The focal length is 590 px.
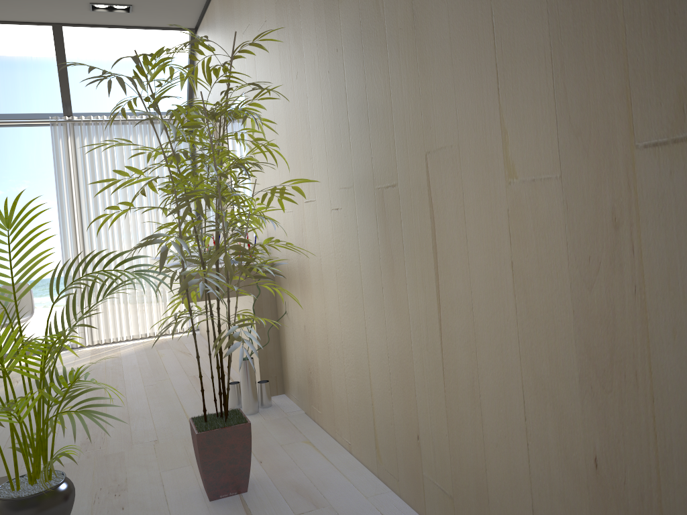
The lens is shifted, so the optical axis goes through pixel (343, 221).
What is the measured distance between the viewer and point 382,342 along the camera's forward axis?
2.13 meters

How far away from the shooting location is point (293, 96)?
2.85 m

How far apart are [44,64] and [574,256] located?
16.0 metres

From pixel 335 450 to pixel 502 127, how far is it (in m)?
1.72

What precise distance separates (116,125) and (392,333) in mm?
4333

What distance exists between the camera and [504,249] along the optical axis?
4.71 ft

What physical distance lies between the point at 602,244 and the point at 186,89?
50.7 ft

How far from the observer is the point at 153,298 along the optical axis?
561 cm

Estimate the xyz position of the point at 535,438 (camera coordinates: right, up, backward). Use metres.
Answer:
(0.45, -0.50, -1.39)

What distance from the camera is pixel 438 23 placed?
5.32 ft

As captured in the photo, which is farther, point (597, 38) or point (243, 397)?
point (243, 397)

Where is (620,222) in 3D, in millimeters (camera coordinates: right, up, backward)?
(516, -1, -1104)

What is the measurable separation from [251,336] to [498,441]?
92 centimetres

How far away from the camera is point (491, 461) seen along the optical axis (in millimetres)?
1558

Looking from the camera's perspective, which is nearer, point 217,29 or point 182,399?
point 182,399

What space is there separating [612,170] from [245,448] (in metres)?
1.68

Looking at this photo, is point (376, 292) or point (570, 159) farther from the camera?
point (376, 292)

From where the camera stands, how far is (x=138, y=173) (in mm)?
2122

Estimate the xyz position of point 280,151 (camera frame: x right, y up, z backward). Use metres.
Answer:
(-0.33, 0.37, -3.12)

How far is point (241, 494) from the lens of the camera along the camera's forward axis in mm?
2217

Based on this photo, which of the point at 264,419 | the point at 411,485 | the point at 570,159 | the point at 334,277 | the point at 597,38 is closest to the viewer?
the point at 597,38

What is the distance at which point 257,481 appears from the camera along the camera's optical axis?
2.32 m

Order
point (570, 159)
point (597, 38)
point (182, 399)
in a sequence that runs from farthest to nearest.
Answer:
point (182, 399), point (570, 159), point (597, 38)
